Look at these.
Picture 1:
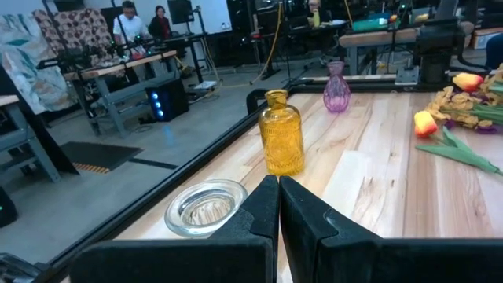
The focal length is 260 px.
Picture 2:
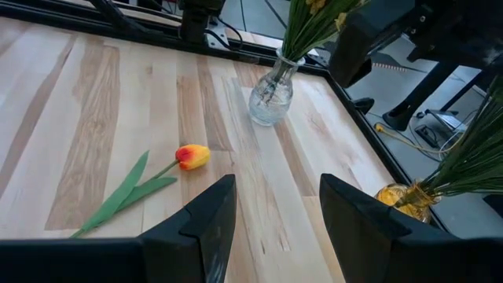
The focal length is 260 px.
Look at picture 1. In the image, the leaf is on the right.
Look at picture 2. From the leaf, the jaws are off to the right as seen in the photo.
